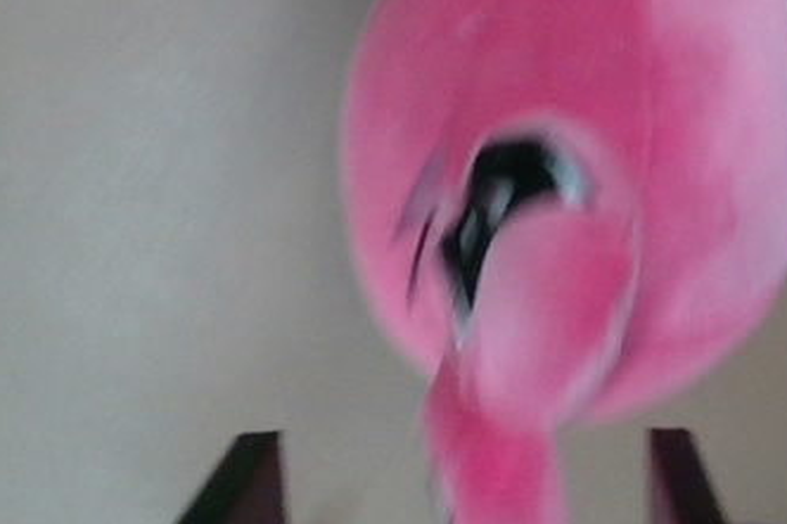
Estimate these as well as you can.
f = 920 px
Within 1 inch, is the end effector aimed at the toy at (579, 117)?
Nope
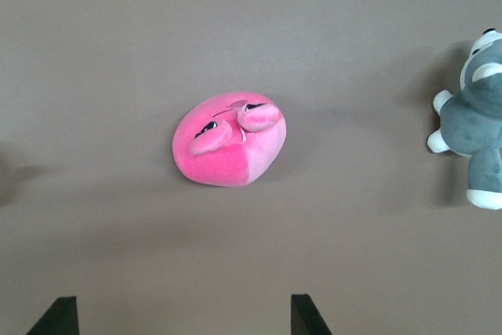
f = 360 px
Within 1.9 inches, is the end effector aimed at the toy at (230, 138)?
Nope
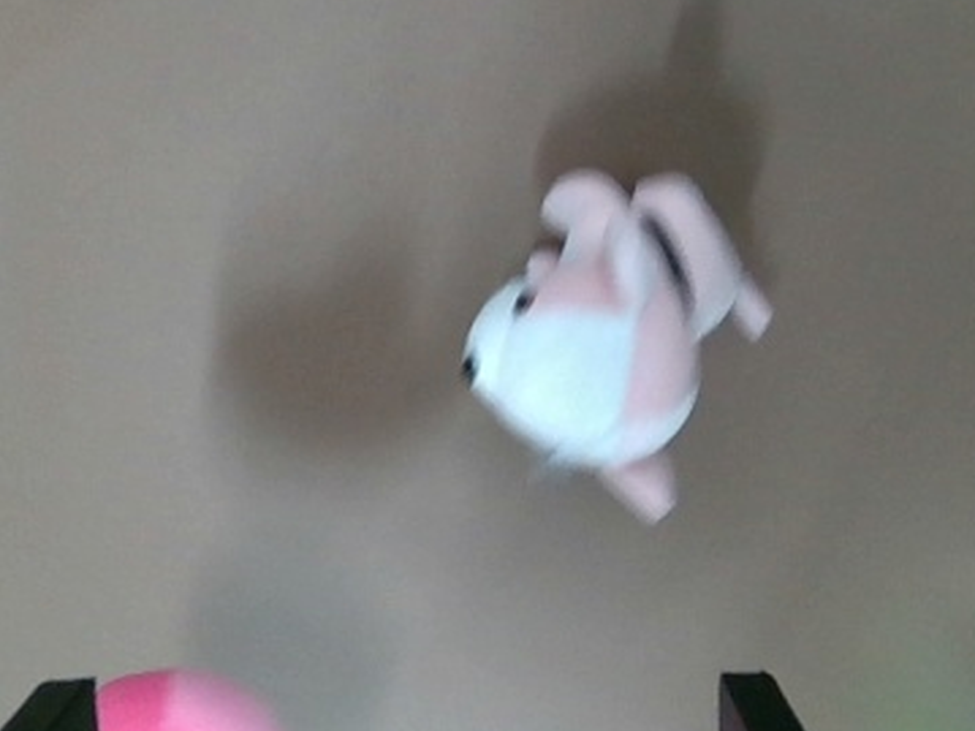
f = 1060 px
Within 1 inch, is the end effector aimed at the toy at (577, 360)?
Nope
